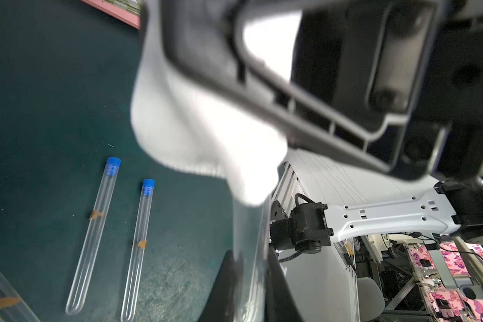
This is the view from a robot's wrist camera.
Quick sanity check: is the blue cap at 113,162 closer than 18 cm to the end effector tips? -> No
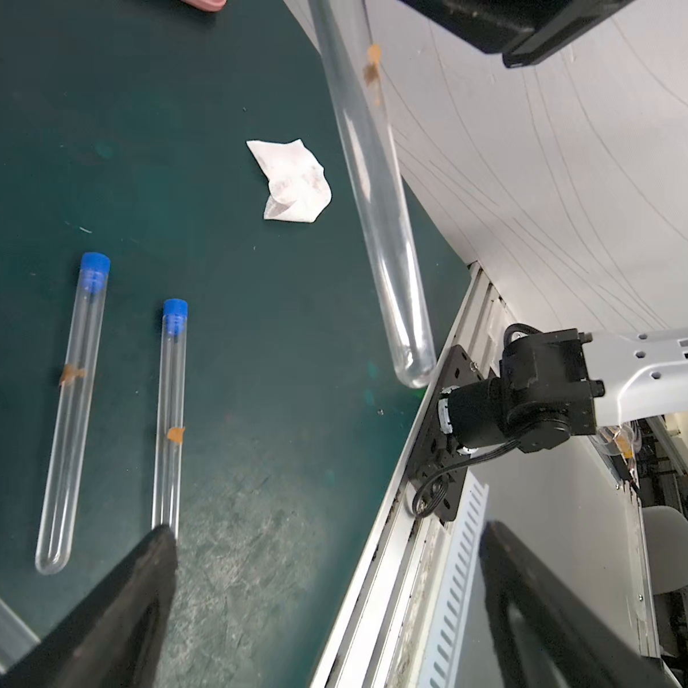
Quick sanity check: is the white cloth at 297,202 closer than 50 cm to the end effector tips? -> Yes
